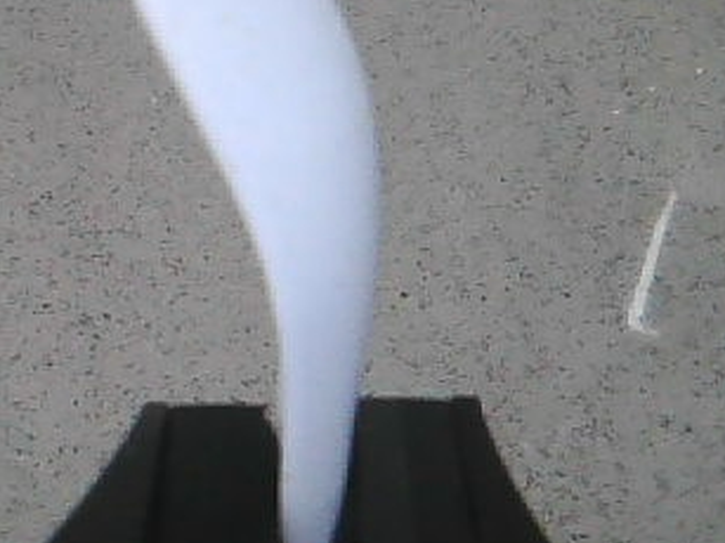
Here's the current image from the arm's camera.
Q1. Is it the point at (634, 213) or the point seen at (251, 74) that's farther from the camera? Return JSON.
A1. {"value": "point at (634, 213)"}

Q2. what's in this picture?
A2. a curved, pale whitish-blue object in front of dark gripper-like parts at the bottom, over a speckled grey surface with a thin white mark on the right.

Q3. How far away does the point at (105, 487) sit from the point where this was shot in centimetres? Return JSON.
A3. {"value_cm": 9.7}

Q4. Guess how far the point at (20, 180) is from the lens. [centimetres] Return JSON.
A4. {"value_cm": 49.3}

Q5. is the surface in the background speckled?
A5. yes, it's covered in small dark specks.

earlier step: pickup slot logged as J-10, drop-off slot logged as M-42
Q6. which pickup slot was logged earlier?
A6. slot J-10

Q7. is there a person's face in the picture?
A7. no, no face here

